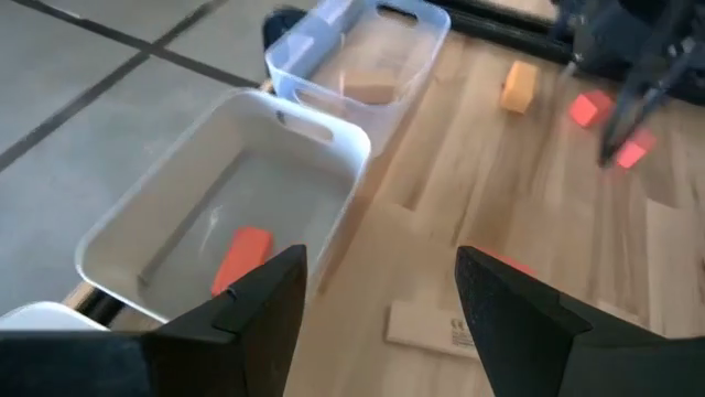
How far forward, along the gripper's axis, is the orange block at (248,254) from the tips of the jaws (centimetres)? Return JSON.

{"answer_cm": 15.1}

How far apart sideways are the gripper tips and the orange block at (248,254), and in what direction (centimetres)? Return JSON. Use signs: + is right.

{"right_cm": -9.4}

